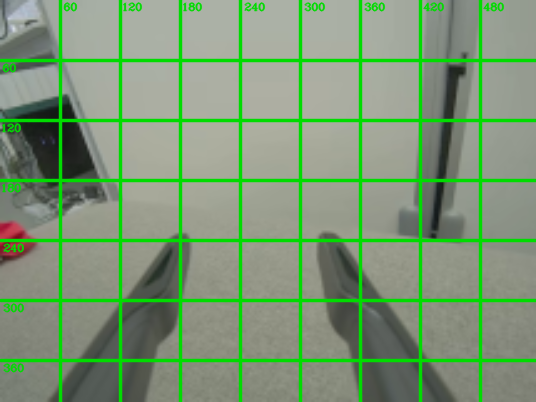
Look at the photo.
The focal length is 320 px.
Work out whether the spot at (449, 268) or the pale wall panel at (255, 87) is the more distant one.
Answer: The more distant is the pale wall panel at (255, 87).
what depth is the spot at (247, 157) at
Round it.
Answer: 0.77 metres.
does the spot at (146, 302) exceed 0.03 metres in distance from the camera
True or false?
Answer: True
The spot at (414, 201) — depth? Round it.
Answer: It's roughly 0.63 metres from the lens.
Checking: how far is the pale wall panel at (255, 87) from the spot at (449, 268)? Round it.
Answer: Roughly 0.54 metres.
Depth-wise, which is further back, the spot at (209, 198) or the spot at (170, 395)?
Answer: The spot at (209, 198), it's more distant.
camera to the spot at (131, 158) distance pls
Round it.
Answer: Somewhere near 1.00 metres.
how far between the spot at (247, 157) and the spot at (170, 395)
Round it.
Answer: It comes to 0.63 metres.
